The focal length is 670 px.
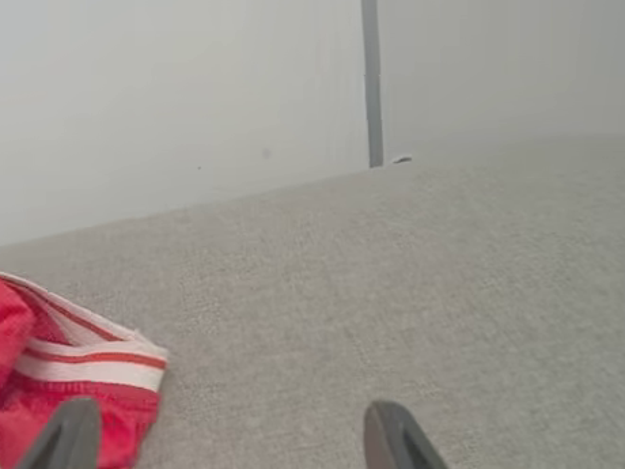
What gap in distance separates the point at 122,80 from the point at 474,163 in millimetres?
313

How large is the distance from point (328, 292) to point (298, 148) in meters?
0.361

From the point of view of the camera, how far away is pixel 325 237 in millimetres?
367

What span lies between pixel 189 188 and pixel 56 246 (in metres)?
0.251

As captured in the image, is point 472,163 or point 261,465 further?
point 472,163

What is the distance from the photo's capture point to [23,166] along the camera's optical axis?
1.926 feet

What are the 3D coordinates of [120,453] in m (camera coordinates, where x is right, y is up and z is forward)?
(-0.065, -0.075, 0.219)

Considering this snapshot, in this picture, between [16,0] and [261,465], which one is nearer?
[261,465]

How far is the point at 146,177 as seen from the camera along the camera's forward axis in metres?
0.624

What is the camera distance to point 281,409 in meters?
0.246

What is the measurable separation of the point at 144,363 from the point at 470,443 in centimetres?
11.9

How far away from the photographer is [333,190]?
1.396 feet

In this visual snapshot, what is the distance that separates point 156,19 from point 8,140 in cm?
16.6

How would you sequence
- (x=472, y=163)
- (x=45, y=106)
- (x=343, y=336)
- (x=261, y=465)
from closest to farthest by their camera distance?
(x=261, y=465)
(x=343, y=336)
(x=472, y=163)
(x=45, y=106)

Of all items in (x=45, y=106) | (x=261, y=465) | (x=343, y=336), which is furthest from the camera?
(x=45, y=106)

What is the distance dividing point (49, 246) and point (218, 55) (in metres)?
0.271

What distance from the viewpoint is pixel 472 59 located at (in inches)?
27.71

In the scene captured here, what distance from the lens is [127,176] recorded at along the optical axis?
619mm

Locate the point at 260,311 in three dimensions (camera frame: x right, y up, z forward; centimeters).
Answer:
(-2.4, -3.5, 30.3)

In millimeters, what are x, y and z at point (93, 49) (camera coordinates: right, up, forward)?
(-186, 156, 568)

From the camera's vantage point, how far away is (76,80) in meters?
0.573

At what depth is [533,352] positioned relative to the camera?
10.61 inches

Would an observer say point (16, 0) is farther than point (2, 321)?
Yes
